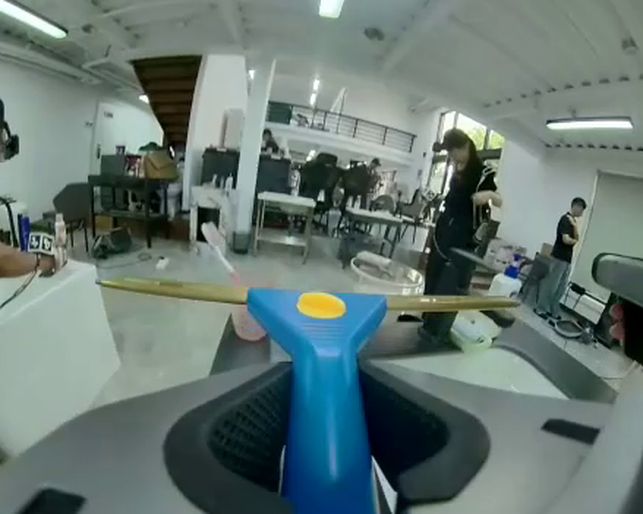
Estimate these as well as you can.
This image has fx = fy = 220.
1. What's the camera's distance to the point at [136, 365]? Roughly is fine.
108 cm.
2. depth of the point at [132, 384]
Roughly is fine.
95 cm.
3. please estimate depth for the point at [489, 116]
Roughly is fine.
309 cm.
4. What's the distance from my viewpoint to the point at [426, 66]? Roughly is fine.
254 cm.
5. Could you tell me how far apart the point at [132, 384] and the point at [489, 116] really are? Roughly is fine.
576 cm.
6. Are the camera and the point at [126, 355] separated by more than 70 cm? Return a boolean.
True
